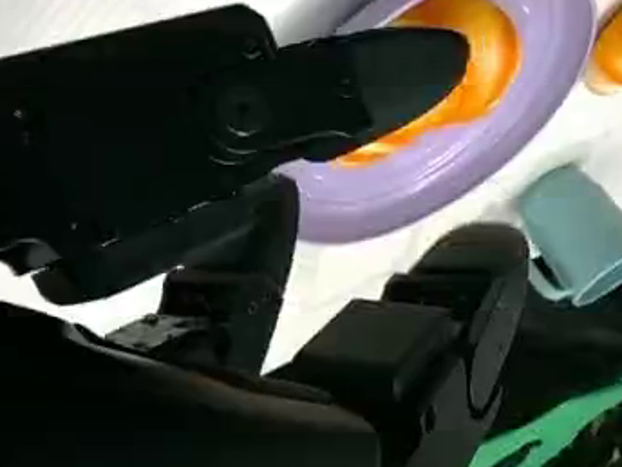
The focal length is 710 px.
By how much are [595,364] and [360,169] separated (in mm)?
806

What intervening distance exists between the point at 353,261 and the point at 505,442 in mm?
640

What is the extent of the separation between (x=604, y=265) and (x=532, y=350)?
22.20 inches

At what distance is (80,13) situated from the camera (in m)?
0.251

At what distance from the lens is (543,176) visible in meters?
0.557

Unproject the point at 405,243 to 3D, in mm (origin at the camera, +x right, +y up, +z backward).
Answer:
(73, -8, -534)

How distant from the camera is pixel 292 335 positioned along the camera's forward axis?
0.568 meters

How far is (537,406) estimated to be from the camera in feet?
3.281

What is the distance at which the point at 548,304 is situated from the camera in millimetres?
1086

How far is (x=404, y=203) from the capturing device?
437mm

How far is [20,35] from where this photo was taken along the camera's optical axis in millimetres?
247

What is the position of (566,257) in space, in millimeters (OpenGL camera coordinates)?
(200, -19, -536)

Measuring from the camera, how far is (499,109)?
419mm

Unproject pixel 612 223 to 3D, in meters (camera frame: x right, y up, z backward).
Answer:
(0.233, 0.008, -0.528)

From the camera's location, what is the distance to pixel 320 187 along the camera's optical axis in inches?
15.32

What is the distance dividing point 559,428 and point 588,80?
89.6 centimetres
